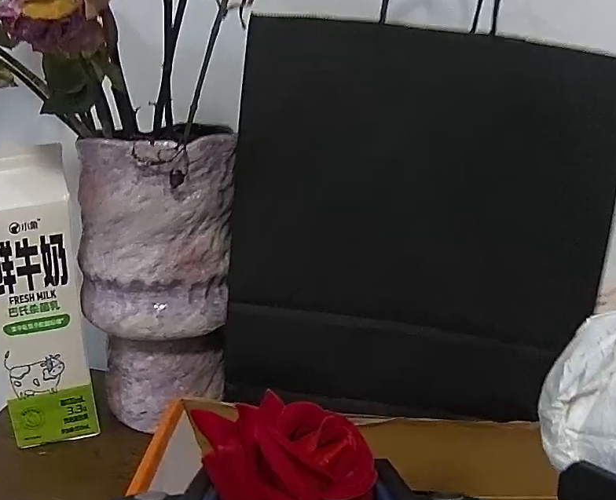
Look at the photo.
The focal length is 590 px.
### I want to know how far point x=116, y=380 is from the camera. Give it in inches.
18.2in.

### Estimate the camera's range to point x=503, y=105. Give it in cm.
34.8cm.

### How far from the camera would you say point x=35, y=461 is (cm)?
40.8cm.

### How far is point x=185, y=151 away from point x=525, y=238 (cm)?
23.1cm.

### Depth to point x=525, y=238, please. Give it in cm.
36.3cm.

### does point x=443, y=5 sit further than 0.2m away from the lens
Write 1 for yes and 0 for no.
1

